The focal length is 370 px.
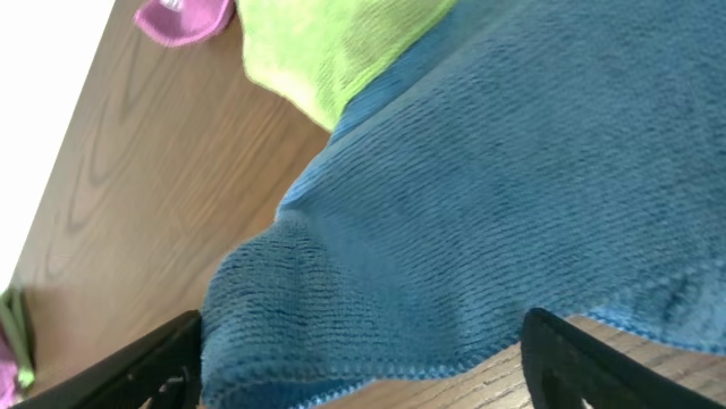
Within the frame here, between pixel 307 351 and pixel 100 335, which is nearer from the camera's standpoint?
pixel 307 351

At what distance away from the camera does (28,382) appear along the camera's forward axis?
53.0cm

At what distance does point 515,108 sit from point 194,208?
0.245 m

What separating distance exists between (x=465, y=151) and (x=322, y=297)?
6.1 cm

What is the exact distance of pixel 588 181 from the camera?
10.3cm

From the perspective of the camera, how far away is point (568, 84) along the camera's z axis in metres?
0.104

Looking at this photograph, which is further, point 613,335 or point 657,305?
point 613,335

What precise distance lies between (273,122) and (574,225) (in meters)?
0.177

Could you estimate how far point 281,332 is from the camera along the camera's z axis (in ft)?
0.287

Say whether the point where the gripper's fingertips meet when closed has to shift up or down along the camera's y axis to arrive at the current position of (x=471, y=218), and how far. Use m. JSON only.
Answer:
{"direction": "up", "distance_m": 0.030}

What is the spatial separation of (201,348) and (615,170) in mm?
119

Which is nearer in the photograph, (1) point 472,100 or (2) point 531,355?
(2) point 531,355

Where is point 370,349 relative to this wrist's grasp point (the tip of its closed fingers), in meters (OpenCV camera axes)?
(0.003, 0.004, 0.002)

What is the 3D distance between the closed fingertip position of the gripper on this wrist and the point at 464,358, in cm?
3.5

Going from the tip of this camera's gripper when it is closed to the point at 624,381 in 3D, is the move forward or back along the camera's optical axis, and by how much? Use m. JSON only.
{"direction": "back", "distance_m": 0.035}

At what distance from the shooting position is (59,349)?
47.3 cm

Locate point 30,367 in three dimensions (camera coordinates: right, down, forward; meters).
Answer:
(-0.468, 0.233, 0.519)

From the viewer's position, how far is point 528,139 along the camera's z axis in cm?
10.8

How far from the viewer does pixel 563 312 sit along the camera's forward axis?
10.1 centimetres

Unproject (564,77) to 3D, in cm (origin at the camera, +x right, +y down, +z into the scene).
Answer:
(5.9, -3.6, 10.5)

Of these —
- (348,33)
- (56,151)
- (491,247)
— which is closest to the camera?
(491,247)

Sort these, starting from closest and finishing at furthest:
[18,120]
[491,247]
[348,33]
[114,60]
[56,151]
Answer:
[491,247]
[348,33]
[114,60]
[18,120]
[56,151]

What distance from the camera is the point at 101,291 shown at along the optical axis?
0.389m

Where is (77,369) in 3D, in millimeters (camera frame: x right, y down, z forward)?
(-336, 198, 434)

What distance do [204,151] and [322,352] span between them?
8.75 inches

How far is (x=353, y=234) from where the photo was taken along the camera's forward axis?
12.0 centimetres
